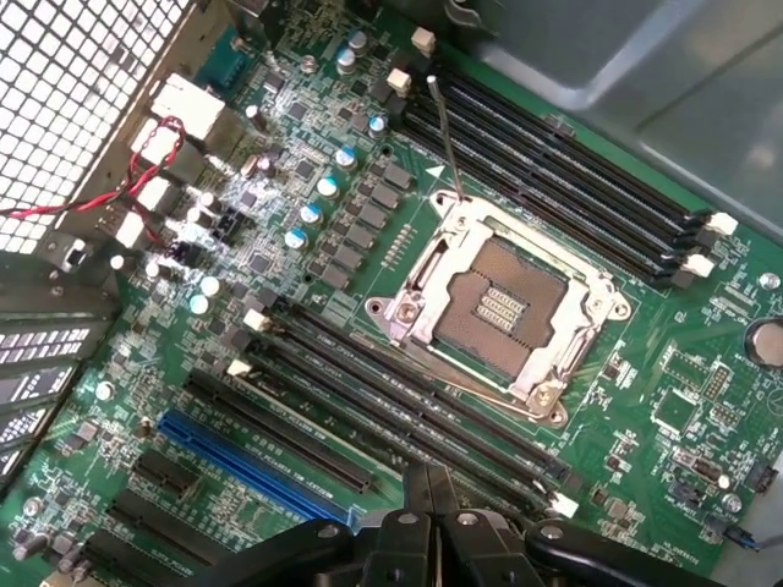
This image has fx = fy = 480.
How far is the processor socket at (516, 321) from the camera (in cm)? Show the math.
Real size ≈ 8.4 cm
Edges: (417, 261), (580, 360)
Size in pixels = sqrt((580 - 417)^2 + (360 - 261)^2) = 191 px
Depth = focal length * real size / size in pixels = 480 * 8.4 / 191 = 21.1 cm
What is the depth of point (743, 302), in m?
0.217
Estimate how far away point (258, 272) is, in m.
0.214
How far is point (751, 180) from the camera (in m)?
0.192
